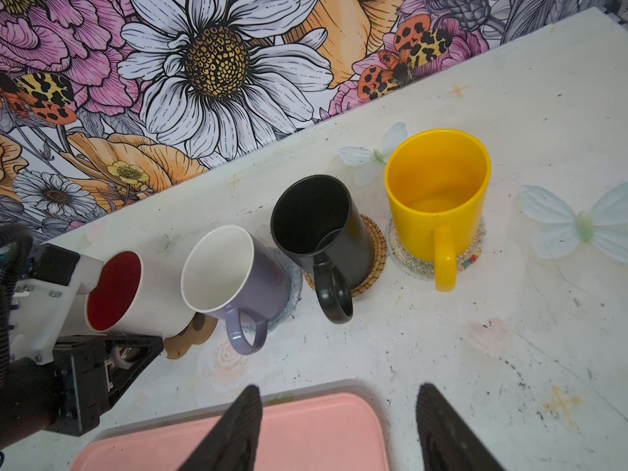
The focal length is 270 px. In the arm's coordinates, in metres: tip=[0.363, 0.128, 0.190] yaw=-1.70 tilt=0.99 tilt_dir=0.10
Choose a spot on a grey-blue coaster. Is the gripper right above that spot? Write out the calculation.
Grey-blue coaster: pixel (294, 277)
Where the gripper would land: (402, 397)
Gap right in the image ≈ -0.118 m
Gap up in the image ≈ 0.126 m
Image right, in the arm's axes = (cos(yaw), sin(yaw)) = (cos(-1.70), sin(-1.70)) = (-0.129, -0.992)
Image up, in the arm's axes = (-sin(yaw), cos(yaw)) = (0.992, -0.129)
Move = gap right × image right + gap up × image up = -0.118 × (-0.129, -0.992) + 0.126 × (0.992, -0.129) = (0.140, 0.101) m
New position = tip + move = (0.363, 0.128) + (0.140, 0.101) = (0.503, 0.229) m
Distance to move = √(0.140² + 0.101²) = 0.173 m
Lined up (within 0.02 m)? 0.173 ≥ 0.02, so no
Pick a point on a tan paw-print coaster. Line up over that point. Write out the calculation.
Tan paw-print coaster: pixel (193, 335)
Where the gripper would land: (402, 397)
Gap right in the image ≈ -0.260 m
Gap up in the image ≈ 0.071 m
Image right, in the arm's axes = (cos(yaw), sin(yaw)) = (cos(-1.70), sin(-1.70)) = (-0.129, -0.992)
Image up, in the arm's axes = (-sin(yaw), cos(yaw)) = (0.992, -0.129)
Move = gap right × image right + gap up × image up = -0.260 × (-0.129, -0.992) + 0.071 × (0.992, -0.129) = (0.104, 0.249) m
New position = tip + move = (0.363, 0.128) + (0.104, 0.249) = (0.467, 0.377) m
Distance to move = √(0.104² + 0.249²) = 0.270 m
Lined up before the move (within 0.02 m)? 0.270 ≥ 0.02, so no
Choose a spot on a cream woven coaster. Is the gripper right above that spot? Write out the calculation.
Cream woven coaster: pixel (468, 258)
Where the gripper would land: (402, 397)
Gap right in the image ≈ 0.083 m
Gap up in the image ≈ 0.118 m
Image right, in the arm's axes = (cos(yaw), sin(yaw)) = (cos(-1.70), sin(-1.70)) = (-0.129, -0.992)
Image up, in the arm's axes = (-sin(yaw), cos(yaw)) = (0.992, -0.129)
Move = gap right × image right + gap up × image up = 0.083 × (-0.129, -0.992) + 0.118 × (0.992, -0.129) = (0.106, -0.098) m
New position = tip + move = (0.363, 0.128) + (0.106, -0.098) = (0.469, 0.030) m
Distance to move = √(0.106² + (-0.098)²) = 0.144 m
Lined up (within 0.02 m)? 0.144 ≥ 0.02, so no
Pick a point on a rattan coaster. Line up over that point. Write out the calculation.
Rattan coaster: pixel (373, 258)
Where the gripper would land: (402, 397)
Gap right in the image ≈ -0.015 m
Gap up in the image ≈ 0.129 m
Image right, in the arm's axes = (cos(yaw), sin(yaw)) = (cos(-1.70), sin(-1.70)) = (-0.129, -0.992)
Image up, in the arm's axes = (-sin(yaw), cos(yaw)) = (0.992, -0.129)
Move = gap right × image right + gap up × image up = -0.015 × (-0.129, -0.992) + 0.129 × (0.992, -0.129) = (0.130, -0.002) m
New position = tip + move = (0.363, 0.128) + (0.130, -0.002) = (0.493, 0.126) m
Distance to move = √(0.130² + (-0.002)²) = 0.130 m
Lined up before the move (within 0.02 m)? 0.130 ≥ 0.02, so no
